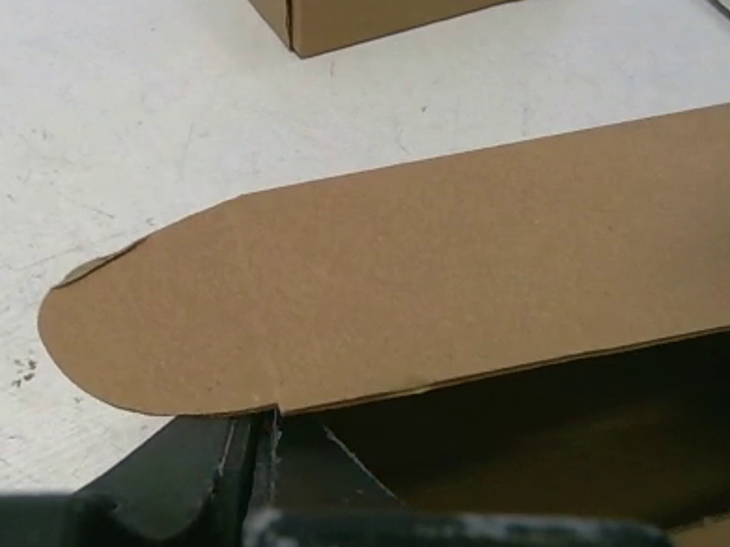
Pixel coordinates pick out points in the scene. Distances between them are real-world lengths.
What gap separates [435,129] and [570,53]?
0.10 meters

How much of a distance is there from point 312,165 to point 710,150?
207 mm

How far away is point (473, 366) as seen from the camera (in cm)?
10.6

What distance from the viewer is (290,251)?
0.397ft

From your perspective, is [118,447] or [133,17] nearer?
[118,447]

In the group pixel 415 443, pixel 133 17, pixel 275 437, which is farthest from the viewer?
pixel 133 17

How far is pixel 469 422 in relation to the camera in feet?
0.75

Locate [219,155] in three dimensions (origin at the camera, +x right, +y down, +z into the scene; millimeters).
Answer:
(-66, -53, 327)

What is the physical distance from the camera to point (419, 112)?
356mm

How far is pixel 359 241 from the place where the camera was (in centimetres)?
12.2

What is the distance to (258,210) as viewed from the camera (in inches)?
5.08

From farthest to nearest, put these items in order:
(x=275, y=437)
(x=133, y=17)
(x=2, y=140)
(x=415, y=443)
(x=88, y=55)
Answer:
1. (x=133, y=17)
2. (x=88, y=55)
3. (x=2, y=140)
4. (x=415, y=443)
5. (x=275, y=437)

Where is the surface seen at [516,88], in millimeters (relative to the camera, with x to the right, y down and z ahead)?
(74, -91, 372)

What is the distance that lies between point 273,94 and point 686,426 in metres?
0.23

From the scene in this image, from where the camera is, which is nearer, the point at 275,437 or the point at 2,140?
the point at 275,437

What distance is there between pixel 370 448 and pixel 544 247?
11.6cm

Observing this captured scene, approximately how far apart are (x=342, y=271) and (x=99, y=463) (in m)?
0.15

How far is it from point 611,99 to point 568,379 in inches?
7.29

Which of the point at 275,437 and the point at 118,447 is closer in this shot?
the point at 275,437

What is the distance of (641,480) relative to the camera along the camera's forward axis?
8.65 inches

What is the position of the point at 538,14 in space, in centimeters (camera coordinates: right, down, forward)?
(9.6, -14.4, 42.0)

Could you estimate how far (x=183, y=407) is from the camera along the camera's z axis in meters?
0.10

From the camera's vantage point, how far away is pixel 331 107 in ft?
1.16
